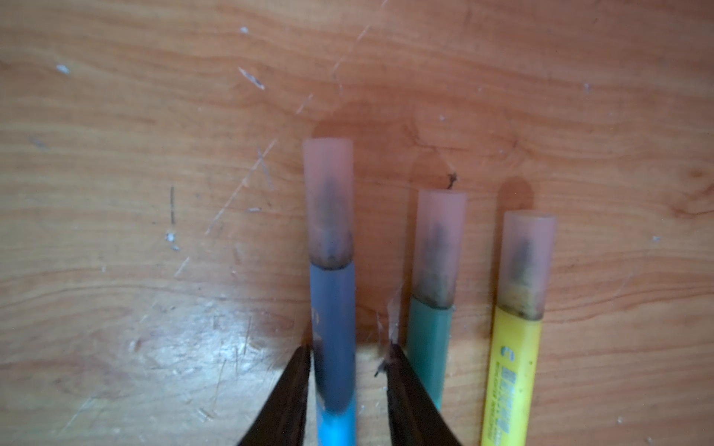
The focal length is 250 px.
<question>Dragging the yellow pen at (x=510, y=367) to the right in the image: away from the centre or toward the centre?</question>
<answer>away from the centre</answer>
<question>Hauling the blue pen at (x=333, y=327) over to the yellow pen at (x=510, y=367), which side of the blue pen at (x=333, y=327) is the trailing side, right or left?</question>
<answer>left</answer>
